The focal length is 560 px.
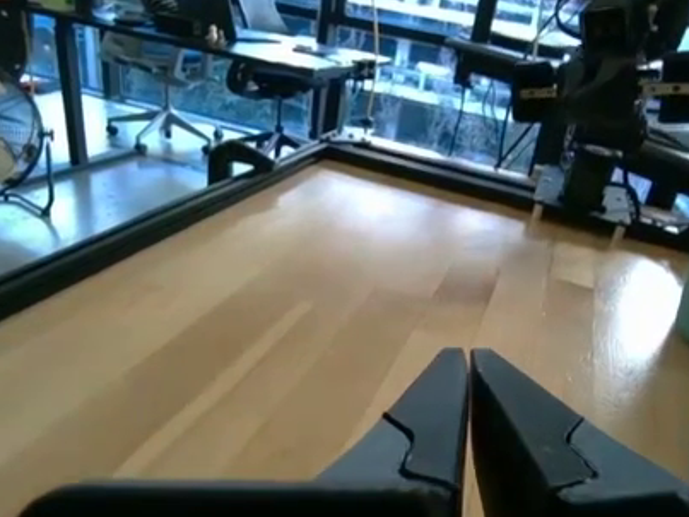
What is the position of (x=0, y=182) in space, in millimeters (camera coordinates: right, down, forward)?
(-1426, -316, 2505)

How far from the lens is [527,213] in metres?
0.740

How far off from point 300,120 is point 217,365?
10.858 ft

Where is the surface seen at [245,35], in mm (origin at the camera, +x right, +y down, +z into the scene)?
(-415, -958, 2469)

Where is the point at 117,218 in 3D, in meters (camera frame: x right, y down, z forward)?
(-1.021, -0.180, 2.662)

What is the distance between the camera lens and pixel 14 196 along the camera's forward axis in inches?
104.68

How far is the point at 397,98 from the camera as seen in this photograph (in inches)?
137.14

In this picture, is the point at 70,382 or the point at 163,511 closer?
the point at 163,511

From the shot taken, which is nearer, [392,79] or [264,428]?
[264,428]

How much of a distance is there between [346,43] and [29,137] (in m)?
1.908

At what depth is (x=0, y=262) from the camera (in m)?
2.182

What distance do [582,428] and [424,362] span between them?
343mm

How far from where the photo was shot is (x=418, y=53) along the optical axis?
3.448m

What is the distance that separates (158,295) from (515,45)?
48.19 inches

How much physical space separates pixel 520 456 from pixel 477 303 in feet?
1.448

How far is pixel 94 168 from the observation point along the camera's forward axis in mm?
3195

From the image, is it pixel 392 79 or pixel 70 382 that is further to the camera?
pixel 392 79

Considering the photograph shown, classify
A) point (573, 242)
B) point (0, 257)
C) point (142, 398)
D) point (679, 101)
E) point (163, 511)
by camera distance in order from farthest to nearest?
1. point (0, 257)
2. point (573, 242)
3. point (679, 101)
4. point (142, 398)
5. point (163, 511)

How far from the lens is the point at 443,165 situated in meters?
0.823

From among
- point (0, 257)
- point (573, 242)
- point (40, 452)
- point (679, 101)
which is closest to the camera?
point (40, 452)

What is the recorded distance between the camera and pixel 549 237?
2.207 ft

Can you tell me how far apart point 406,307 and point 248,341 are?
0.467ft

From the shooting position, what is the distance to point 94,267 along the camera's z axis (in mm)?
460
